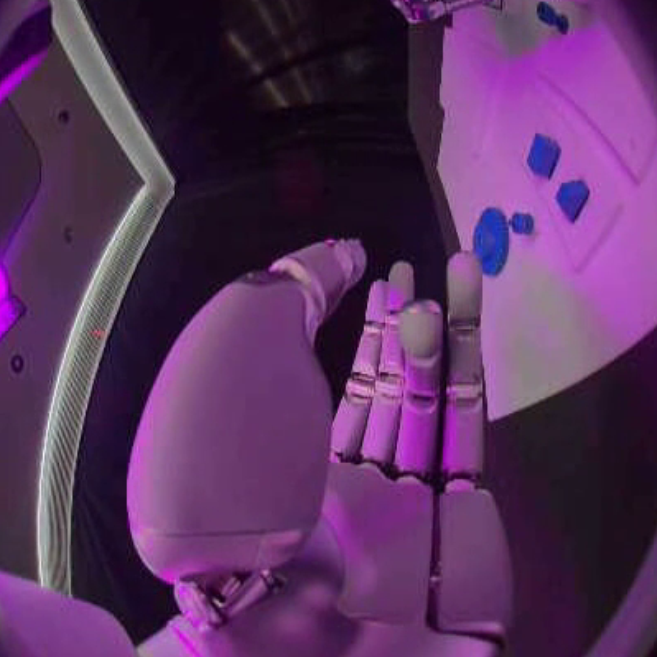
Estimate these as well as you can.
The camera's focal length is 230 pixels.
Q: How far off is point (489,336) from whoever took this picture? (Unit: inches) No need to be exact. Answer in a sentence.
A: Point (489,336) sits about 9 inches away.
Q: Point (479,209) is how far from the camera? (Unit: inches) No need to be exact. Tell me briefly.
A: Depth: 9 inches.
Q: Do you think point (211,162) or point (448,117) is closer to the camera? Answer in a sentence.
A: It's point (448,117).
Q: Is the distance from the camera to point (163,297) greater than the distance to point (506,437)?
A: yep
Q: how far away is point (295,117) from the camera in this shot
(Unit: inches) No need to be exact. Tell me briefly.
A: 40 inches or so.
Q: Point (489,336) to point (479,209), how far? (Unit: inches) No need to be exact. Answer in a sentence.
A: The distance is about 5 inches.
